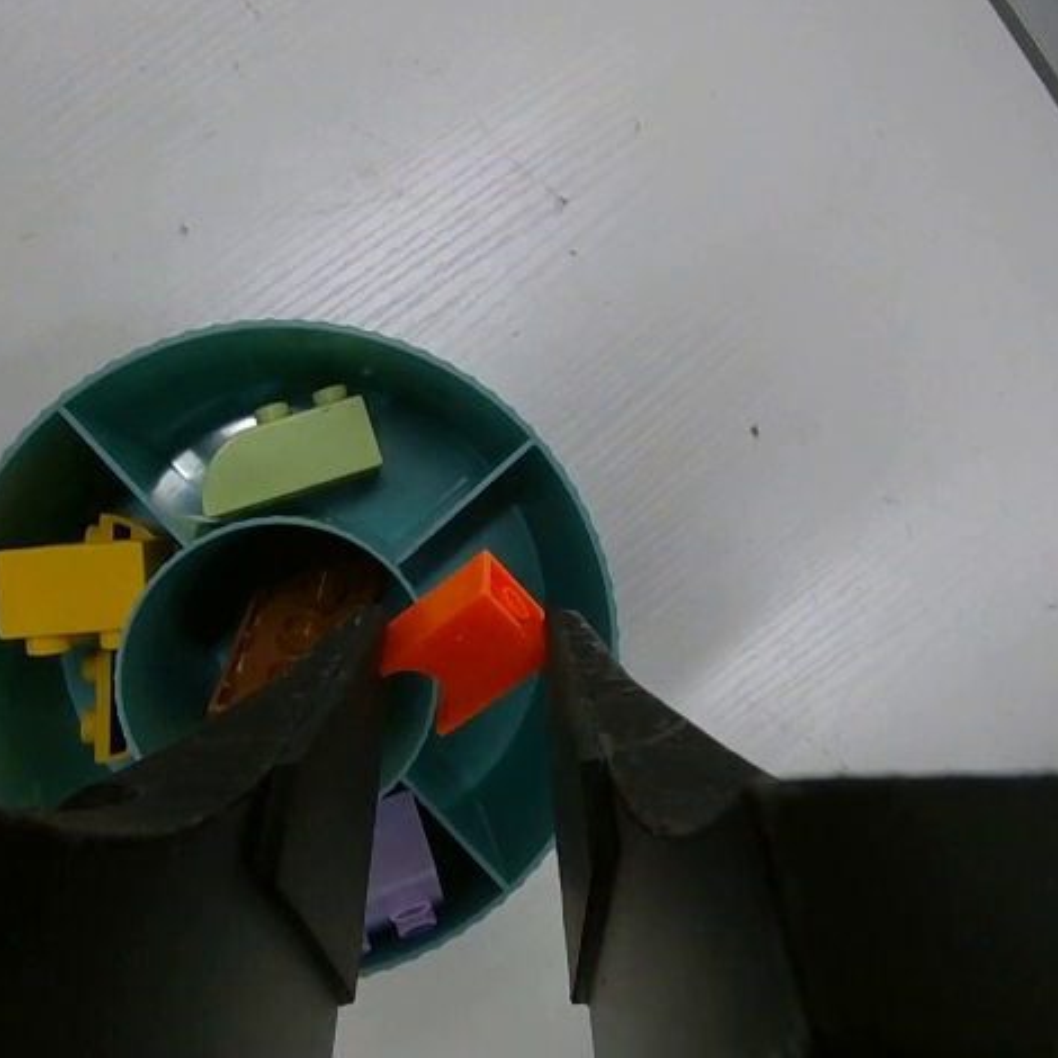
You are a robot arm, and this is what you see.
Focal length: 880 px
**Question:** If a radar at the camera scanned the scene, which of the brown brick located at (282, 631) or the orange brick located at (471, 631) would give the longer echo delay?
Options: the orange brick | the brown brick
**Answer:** the brown brick

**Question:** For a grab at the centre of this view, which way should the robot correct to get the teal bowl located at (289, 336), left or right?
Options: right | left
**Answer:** left

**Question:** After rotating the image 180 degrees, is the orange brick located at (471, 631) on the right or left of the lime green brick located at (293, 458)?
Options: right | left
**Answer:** left

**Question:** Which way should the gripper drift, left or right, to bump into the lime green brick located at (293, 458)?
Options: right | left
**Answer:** left

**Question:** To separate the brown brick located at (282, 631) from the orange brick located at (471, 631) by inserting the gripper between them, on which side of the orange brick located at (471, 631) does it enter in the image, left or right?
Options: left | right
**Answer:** left

